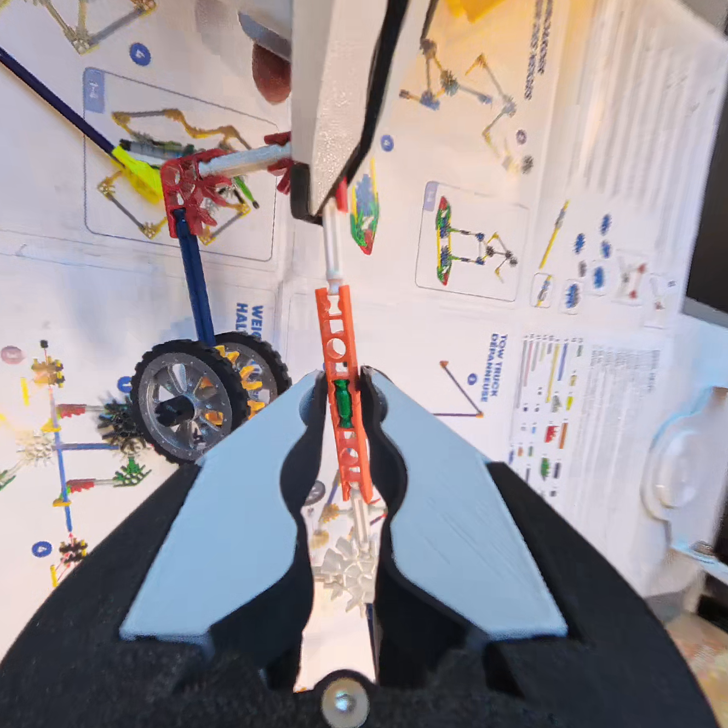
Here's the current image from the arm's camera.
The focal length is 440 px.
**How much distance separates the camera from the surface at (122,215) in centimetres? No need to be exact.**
Somewhere near 17 centimeters.

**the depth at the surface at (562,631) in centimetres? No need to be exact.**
Roughly 6 centimeters.

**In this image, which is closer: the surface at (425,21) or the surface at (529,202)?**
The surface at (425,21), by the look of it.

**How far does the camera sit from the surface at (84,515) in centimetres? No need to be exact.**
17 centimeters from the camera.

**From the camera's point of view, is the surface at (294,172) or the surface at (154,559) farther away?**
Probably the surface at (294,172).

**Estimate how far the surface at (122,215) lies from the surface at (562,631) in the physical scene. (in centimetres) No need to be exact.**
My estimate is 19 centimeters.

